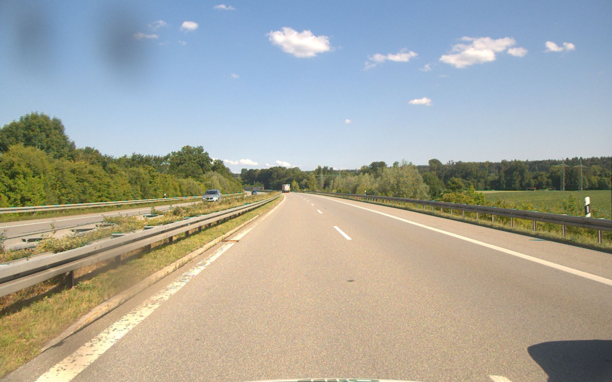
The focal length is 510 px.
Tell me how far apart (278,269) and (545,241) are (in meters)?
8.78

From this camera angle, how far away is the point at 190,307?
6737 mm

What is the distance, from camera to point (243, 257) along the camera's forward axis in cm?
1180

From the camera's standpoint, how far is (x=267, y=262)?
36.7ft

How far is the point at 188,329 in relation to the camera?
5659mm

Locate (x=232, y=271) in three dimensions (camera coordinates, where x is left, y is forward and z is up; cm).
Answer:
(149, 985, -153)

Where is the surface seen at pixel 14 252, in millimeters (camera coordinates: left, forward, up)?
(3766, 6531, -785)

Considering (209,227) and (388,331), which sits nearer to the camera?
(388,331)

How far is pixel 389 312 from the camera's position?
6517mm

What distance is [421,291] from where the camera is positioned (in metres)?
7.92

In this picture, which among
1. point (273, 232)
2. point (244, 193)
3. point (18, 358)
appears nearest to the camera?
point (18, 358)

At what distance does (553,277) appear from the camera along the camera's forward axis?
9.18 metres

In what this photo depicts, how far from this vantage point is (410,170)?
7417 centimetres

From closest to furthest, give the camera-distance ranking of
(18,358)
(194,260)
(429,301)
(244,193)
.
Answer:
(18,358)
(429,301)
(194,260)
(244,193)

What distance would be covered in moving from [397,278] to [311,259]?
111 inches

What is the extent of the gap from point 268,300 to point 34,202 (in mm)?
34521

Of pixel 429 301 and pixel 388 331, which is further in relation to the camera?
pixel 429 301

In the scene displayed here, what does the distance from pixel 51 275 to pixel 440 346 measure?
15.0ft

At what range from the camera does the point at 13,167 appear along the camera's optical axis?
1416 inches

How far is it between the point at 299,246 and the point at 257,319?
812 cm

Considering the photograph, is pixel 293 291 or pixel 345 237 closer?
pixel 293 291

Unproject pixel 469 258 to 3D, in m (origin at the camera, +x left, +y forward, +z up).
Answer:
(-3.59, 11.62, -1.52)

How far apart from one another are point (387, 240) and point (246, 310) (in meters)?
9.68
